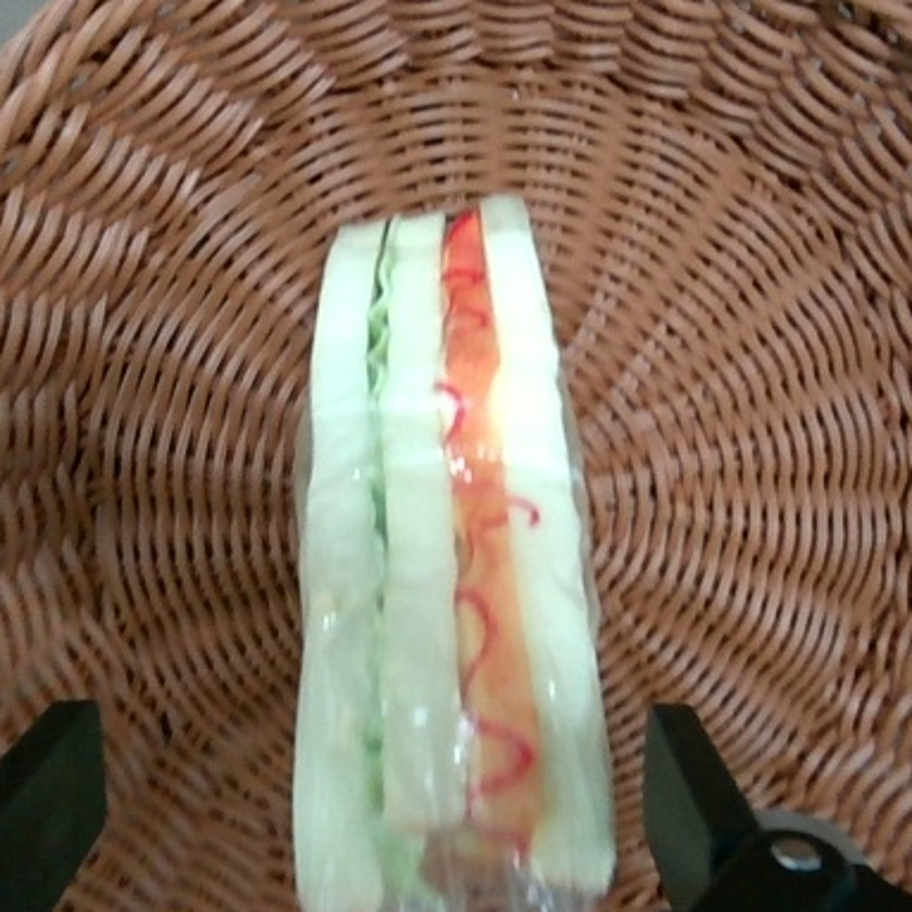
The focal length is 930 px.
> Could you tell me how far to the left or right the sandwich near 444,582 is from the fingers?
Looks like 1.1 cm to the right.
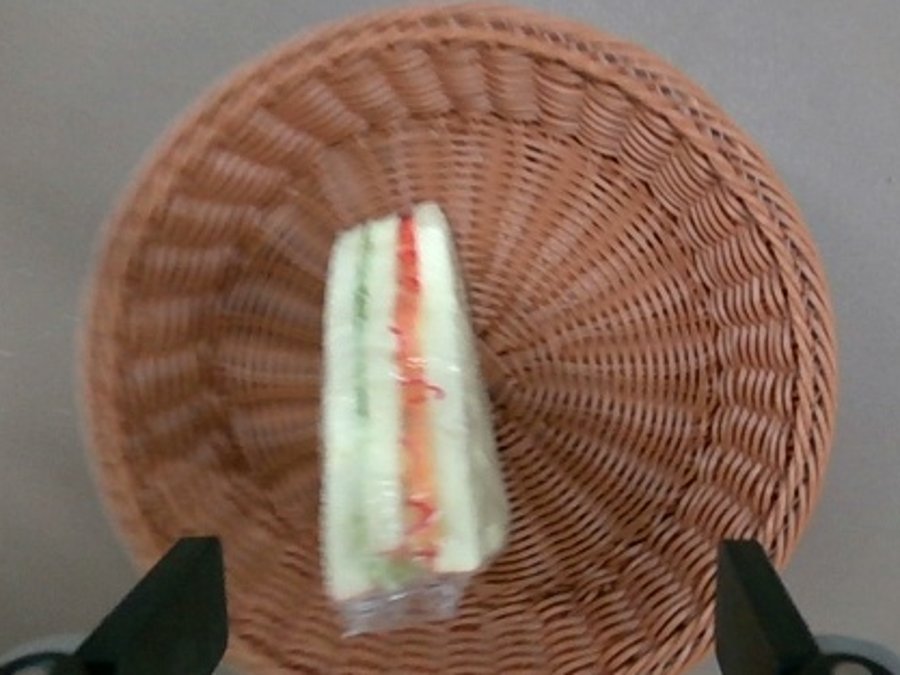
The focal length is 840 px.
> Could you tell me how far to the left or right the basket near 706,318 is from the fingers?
Looks like 8.6 cm to the right.
